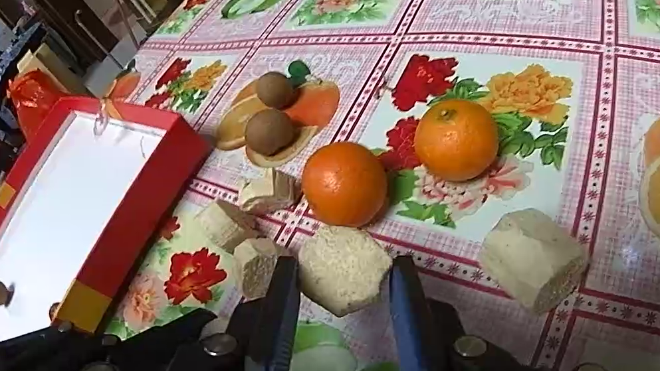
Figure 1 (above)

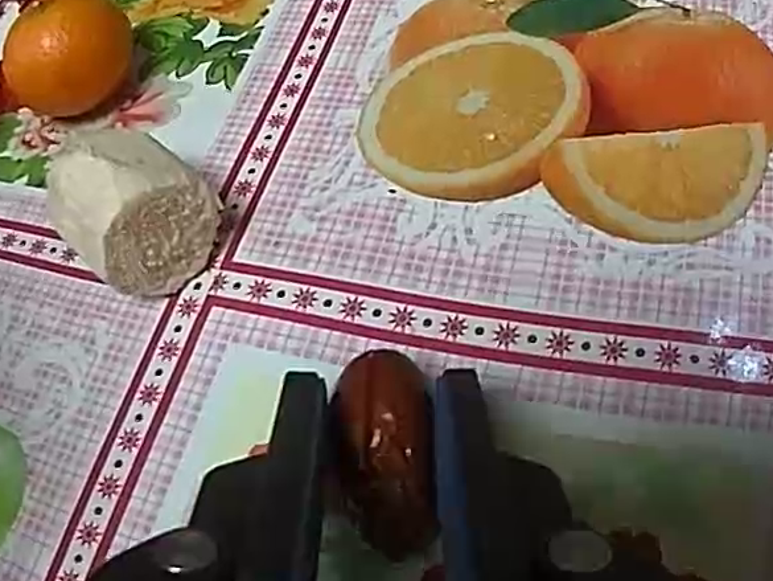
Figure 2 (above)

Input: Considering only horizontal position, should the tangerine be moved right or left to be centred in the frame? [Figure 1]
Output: Left.
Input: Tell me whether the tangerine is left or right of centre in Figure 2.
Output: Left.
